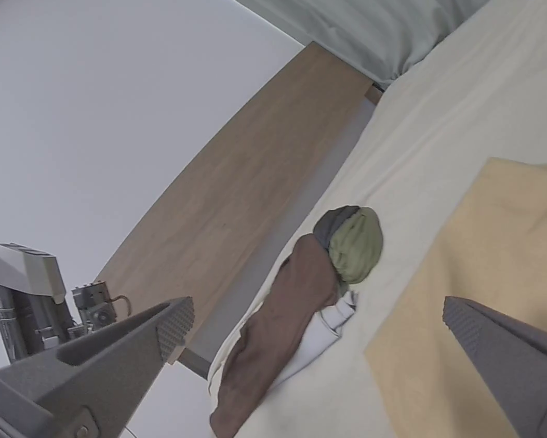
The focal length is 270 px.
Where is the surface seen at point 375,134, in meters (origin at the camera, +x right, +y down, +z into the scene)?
(0.349, -0.286, 0.850)

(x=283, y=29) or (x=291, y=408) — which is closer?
(x=291, y=408)

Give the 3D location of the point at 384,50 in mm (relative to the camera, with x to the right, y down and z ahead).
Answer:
(493, -760, 998)

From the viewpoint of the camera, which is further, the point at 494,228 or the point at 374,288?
the point at 374,288

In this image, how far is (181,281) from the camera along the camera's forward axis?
3.076 ft

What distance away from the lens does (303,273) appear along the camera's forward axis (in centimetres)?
51.1

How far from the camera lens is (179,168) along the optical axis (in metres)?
1.033

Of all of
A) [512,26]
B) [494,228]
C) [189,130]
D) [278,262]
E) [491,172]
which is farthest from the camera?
[189,130]

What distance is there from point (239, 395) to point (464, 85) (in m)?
0.749

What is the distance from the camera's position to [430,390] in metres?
0.154

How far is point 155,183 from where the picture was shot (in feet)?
3.315

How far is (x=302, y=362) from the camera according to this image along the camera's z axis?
1.312ft

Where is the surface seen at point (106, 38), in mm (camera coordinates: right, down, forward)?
(-873, -836, 1056)

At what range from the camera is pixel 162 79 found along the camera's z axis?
1.074m

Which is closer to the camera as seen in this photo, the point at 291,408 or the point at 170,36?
the point at 291,408

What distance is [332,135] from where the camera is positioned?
110.7cm

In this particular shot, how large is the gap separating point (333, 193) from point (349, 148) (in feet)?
1.214

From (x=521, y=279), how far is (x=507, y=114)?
0.262 meters

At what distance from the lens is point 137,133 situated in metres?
1.026

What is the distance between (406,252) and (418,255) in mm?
28

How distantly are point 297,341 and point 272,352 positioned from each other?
69 millimetres

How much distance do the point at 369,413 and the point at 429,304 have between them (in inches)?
5.17

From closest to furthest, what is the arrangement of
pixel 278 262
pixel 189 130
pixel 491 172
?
pixel 491 172, pixel 278 262, pixel 189 130
